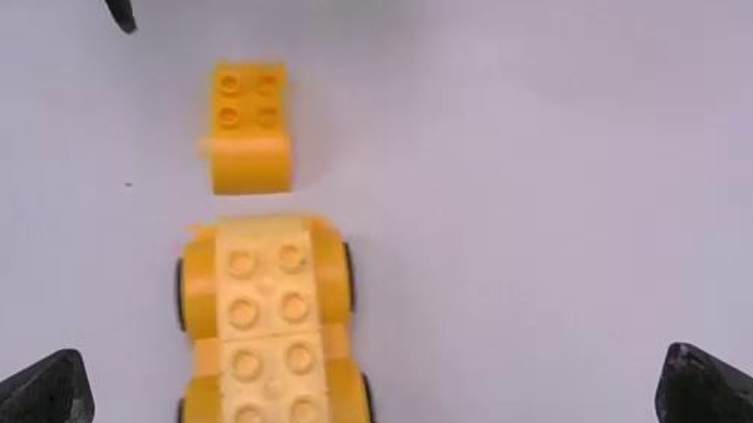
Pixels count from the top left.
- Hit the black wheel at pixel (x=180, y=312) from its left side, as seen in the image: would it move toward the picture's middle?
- yes
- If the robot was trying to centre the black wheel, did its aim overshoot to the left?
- no
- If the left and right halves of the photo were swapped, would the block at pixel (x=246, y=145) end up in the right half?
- yes
